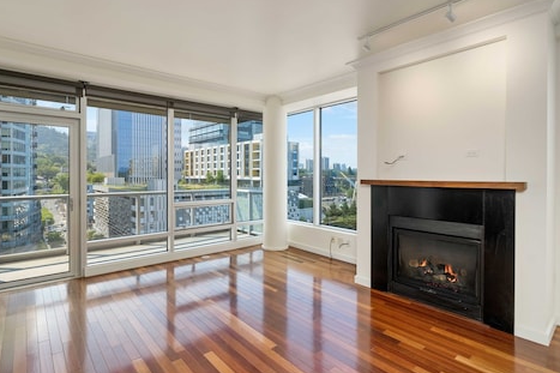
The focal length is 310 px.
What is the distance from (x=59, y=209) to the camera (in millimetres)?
4046

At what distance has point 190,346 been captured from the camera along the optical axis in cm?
254

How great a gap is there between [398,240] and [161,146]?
12.2ft

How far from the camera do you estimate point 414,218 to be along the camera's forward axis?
3444mm

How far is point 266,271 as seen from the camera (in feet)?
14.5

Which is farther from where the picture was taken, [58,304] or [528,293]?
[58,304]

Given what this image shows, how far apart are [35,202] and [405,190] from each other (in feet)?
14.8

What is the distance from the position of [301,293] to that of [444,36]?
3122 mm

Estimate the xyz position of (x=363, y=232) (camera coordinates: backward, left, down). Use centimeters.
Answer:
(-393, -105, 56)

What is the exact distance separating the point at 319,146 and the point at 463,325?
334 cm

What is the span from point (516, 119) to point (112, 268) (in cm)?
504

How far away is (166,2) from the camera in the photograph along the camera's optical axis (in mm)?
2527

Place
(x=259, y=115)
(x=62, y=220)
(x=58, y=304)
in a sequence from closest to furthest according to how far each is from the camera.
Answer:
(x=58, y=304)
(x=62, y=220)
(x=259, y=115)

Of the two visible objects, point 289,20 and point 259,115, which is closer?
point 289,20

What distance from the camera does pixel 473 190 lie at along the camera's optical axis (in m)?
2.99

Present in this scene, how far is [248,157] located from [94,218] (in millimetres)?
2775

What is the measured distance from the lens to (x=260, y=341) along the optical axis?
262 cm

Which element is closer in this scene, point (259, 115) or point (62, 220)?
point (62, 220)

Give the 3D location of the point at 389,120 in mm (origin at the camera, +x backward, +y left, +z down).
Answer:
(-3646, -1282, -788)

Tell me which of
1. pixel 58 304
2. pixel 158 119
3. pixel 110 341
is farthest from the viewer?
pixel 158 119

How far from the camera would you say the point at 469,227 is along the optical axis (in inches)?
120

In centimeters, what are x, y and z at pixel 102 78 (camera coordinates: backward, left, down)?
(-396, 233, -142)

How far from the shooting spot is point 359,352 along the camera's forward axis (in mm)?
2481
